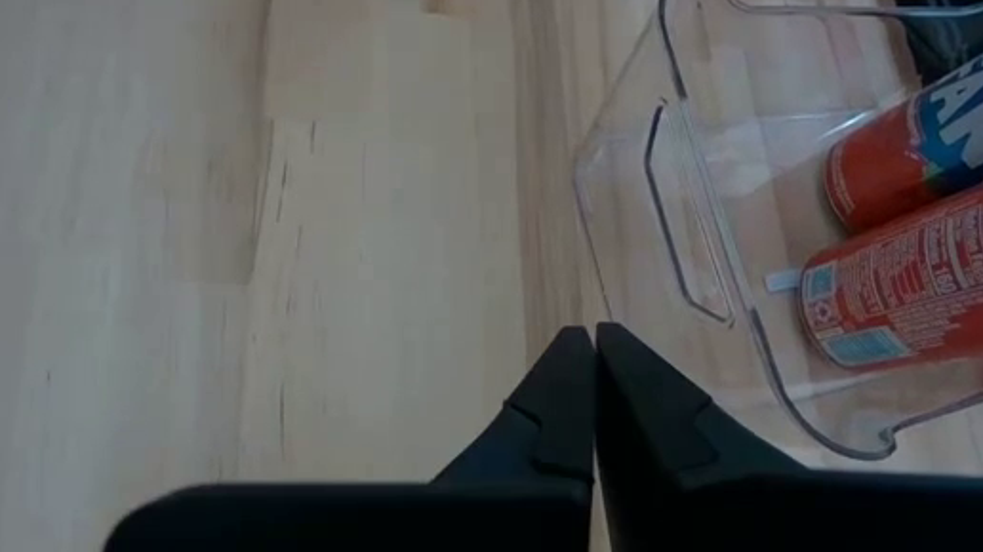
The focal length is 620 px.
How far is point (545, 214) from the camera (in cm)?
29.2
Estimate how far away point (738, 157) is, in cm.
33.5
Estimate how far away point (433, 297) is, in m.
0.27
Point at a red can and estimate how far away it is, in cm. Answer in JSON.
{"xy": [982, 280], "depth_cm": 21.7}
